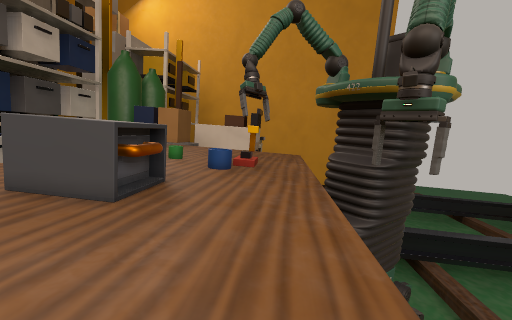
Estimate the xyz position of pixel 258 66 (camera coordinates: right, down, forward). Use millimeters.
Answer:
(45, -1691, 4358)

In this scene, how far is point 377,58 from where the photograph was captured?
1024 millimetres

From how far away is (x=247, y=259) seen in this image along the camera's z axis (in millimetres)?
289

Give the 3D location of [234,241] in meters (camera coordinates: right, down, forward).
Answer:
(-0.030, 0.112, 0.333)

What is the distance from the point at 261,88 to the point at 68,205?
0.789 metres

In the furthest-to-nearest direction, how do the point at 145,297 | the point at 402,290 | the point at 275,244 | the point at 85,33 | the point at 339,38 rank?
the point at 339,38 → the point at 85,33 → the point at 402,290 → the point at 275,244 → the point at 145,297

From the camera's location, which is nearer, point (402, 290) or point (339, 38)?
point (402, 290)

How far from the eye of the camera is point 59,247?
0.930 ft

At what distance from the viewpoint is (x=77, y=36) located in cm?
215.8

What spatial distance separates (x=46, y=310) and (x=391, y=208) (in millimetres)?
1094

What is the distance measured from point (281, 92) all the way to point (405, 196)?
3.583m

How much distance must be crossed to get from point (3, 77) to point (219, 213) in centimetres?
203.6

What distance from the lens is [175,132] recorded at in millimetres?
2058

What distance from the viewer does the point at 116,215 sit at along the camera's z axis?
0.390 metres

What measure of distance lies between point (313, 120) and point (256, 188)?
12.933ft

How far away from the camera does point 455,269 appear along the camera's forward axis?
72.09 inches

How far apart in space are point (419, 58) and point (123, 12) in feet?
18.142

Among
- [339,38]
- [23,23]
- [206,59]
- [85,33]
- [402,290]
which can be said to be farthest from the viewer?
[206,59]

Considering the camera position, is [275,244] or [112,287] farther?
[275,244]

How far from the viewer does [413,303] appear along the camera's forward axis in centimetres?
140.9

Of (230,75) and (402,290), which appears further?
(230,75)

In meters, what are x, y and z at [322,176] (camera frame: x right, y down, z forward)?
(1.231, 0.305, 4.460)

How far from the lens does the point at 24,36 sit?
1.665 meters
